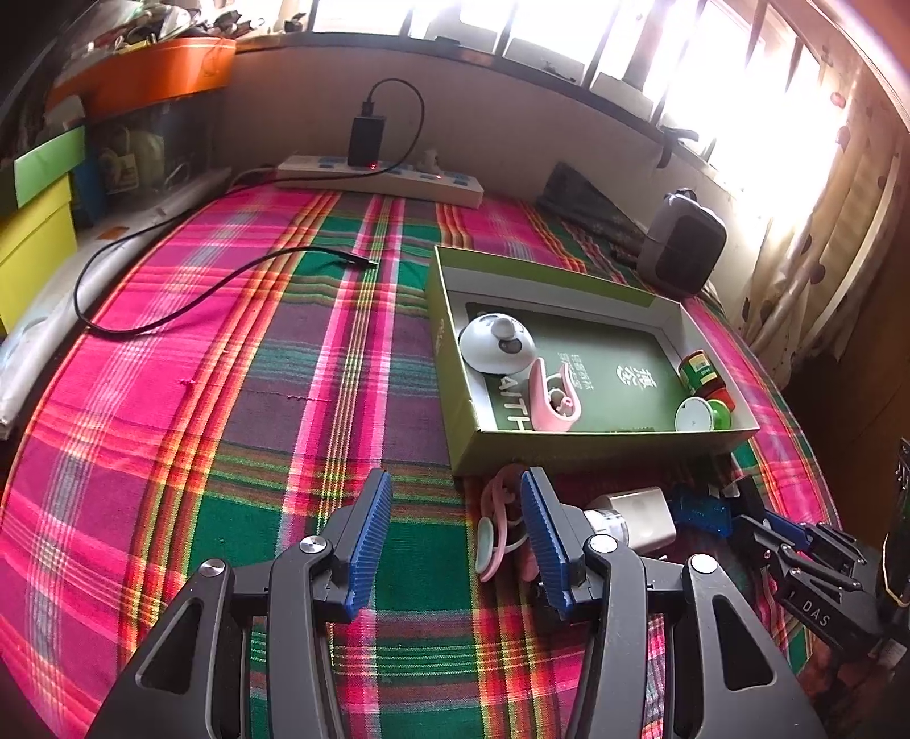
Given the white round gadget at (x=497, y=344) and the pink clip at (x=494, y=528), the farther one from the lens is the white round gadget.
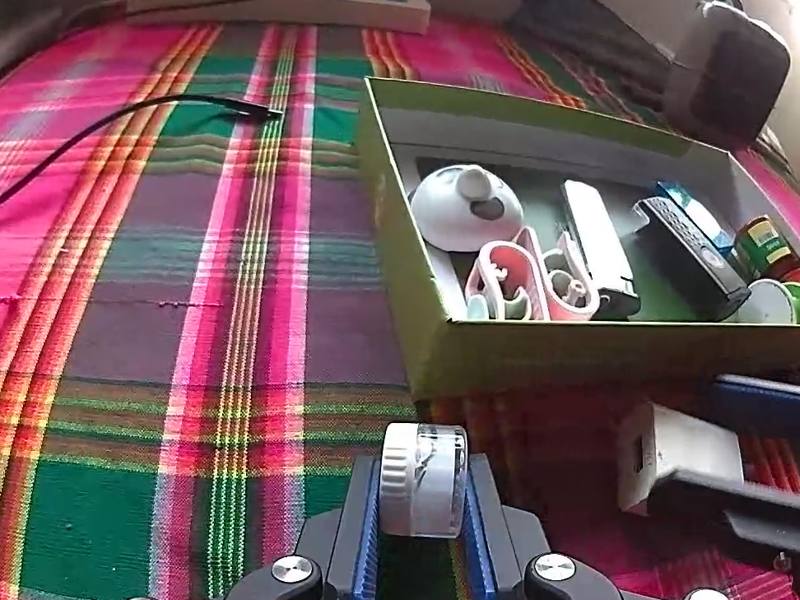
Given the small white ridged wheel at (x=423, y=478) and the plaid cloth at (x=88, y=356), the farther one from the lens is the plaid cloth.
